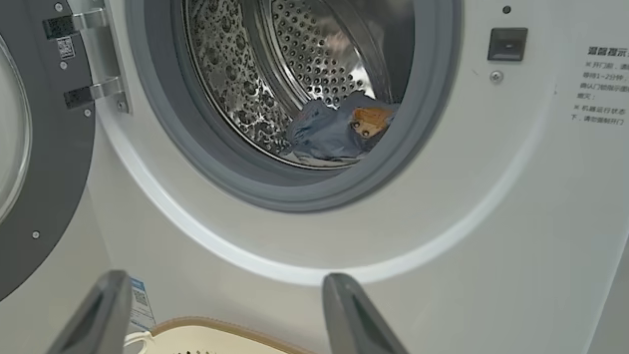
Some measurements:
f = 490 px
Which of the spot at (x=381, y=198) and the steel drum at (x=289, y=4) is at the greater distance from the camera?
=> As for the spot at (x=381, y=198) and the steel drum at (x=289, y=4), the farther away is the steel drum at (x=289, y=4).
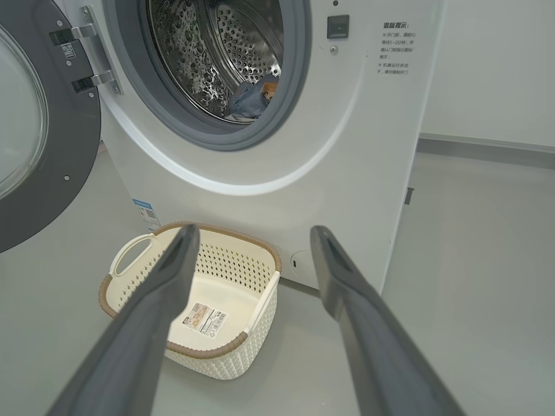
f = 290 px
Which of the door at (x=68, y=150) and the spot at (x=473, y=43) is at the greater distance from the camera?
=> As for the door at (x=68, y=150) and the spot at (x=473, y=43), the farther away is the spot at (x=473, y=43).
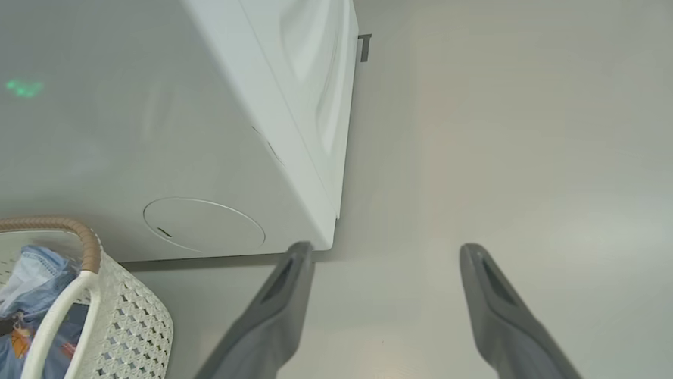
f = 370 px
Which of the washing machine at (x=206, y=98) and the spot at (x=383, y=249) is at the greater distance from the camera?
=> As for the washing machine at (x=206, y=98) and the spot at (x=383, y=249), the farther away is the spot at (x=383, y=249).
